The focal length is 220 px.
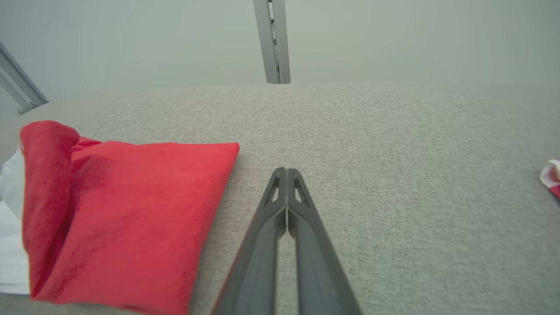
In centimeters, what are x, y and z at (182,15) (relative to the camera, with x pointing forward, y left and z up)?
(57.6, 26.4, 38.3)

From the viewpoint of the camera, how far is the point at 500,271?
12.5 cm

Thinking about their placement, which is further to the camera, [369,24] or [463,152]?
[369,24]

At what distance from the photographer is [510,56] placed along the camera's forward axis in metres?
0.500

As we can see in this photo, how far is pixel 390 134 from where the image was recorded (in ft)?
0.736

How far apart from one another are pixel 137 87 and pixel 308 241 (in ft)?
2.937

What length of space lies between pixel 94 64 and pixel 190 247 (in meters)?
0.900

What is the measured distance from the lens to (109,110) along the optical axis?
376 millimetres

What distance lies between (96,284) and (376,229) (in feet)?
0.586

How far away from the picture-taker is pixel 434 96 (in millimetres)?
281

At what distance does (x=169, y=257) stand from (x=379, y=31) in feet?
2.053

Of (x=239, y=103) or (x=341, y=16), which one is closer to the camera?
(x=239, y=103)

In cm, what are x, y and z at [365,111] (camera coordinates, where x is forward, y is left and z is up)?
(26.1, -10.5, 5.4)

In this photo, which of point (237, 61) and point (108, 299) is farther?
point (237, 61)

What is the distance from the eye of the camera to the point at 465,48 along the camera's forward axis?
51.1cm

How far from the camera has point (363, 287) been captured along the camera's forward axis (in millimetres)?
129

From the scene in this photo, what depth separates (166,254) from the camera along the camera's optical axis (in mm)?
128

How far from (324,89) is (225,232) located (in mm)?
257

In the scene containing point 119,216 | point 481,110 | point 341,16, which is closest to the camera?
point 119,216

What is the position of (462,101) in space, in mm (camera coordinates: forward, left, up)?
(263, -229, 68)

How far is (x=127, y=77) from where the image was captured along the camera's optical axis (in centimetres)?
73.2

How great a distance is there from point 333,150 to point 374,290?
0.403 feet

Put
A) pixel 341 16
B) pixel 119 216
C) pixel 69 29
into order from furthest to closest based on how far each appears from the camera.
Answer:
pixel 69 29 → pixel 341 16 → pixel 119 216
